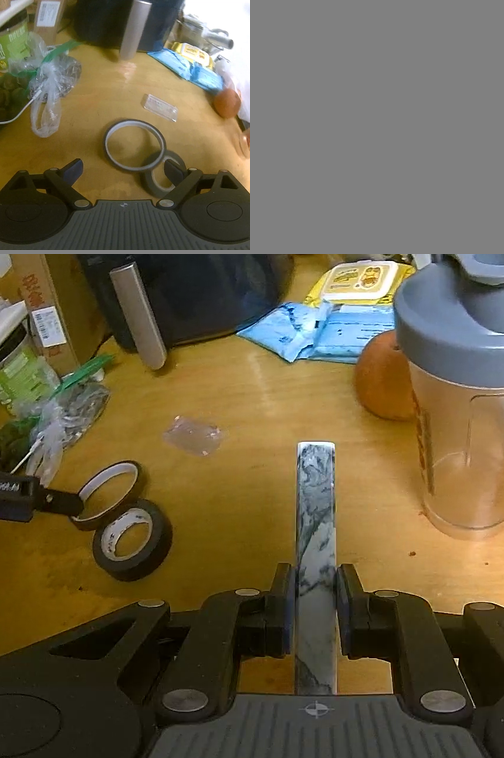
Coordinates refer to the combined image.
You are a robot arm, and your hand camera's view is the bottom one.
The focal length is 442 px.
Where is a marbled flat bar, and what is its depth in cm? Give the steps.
Pixel: (315, 507)
Opposite edges: (294, 568), (336, 568)
Size in the image = 336 - 294 = 42 px
True size: about 1.3 cm
Distance from the camera = focal length * true size / size in the image = 442 * 1.3 / 42 = 13.7 cm
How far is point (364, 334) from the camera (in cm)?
43.0
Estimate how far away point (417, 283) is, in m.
0.198
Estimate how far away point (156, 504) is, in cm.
36.3
